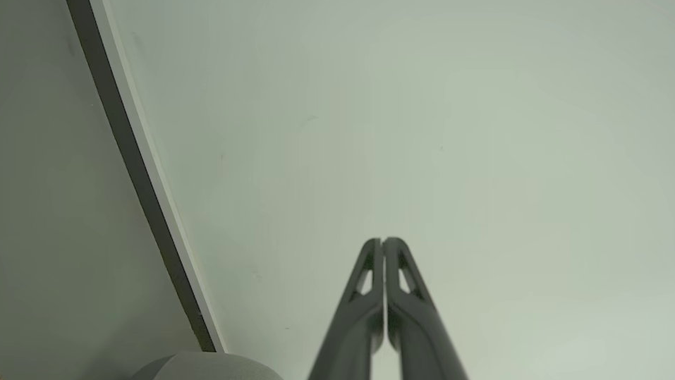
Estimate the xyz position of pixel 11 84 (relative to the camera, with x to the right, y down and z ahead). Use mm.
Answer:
(-449, -146, 516)

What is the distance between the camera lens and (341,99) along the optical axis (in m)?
0.62

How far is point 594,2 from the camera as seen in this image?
19.71 inches

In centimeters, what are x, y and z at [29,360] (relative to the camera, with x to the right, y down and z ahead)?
(-45.1, 24.9, 50.9)

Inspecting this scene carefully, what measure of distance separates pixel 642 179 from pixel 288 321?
0.85 m

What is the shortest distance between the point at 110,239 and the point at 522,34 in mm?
812

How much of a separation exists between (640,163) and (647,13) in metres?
0.26

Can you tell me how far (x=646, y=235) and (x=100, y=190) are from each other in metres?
1.09

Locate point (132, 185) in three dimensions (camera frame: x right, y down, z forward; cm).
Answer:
(-41.5, -0.7, 74.4)

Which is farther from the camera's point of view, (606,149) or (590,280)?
(590,280)

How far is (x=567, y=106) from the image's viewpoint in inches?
22.44

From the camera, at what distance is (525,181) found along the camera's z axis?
63.8cm

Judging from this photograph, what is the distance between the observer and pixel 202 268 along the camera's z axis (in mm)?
836

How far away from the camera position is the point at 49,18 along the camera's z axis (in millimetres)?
576

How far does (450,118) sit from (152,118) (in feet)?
1.79

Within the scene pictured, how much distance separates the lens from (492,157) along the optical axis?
62.9 cm

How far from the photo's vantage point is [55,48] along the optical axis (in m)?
0.59

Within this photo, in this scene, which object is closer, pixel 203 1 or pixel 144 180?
pixel 203 1

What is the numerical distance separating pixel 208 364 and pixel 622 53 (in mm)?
929

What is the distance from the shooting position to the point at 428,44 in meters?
0.56

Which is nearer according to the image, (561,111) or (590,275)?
(561,111)
